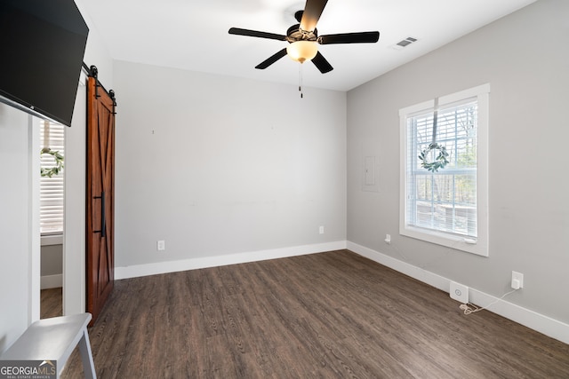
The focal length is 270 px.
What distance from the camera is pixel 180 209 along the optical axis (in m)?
3.73

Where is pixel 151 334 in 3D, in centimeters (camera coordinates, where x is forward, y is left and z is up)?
(224, 111, -121)

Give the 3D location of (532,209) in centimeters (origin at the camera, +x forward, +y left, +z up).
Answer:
(234, -217, -17)

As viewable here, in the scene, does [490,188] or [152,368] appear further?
[490,188]

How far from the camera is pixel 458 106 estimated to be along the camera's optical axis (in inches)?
116

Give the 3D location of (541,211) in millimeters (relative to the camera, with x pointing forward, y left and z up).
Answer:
(2277, -2191, -189)

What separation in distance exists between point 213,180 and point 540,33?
379cm

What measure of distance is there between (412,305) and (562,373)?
43.3 inches

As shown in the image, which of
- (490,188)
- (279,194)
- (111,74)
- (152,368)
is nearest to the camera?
(152,368)

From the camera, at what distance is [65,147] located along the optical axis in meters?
2.18

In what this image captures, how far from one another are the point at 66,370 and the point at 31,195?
1247 mm

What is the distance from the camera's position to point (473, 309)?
104 inches

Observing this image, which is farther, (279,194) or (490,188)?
(279,194)

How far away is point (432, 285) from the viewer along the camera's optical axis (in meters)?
3.20

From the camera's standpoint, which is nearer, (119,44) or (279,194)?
(119,44)

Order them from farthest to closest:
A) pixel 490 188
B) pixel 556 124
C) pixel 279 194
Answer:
1. pixel 279 194
2. pixel 490 188
3. pixel 556 124

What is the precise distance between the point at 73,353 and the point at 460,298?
3541 millimetres

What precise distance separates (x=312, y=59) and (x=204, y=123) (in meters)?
1.93

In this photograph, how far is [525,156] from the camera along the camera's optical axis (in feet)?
7.80

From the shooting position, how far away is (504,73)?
2.52 meters

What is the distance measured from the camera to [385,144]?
395 cm

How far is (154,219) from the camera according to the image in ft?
11.8

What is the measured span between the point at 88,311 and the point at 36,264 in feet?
3.30
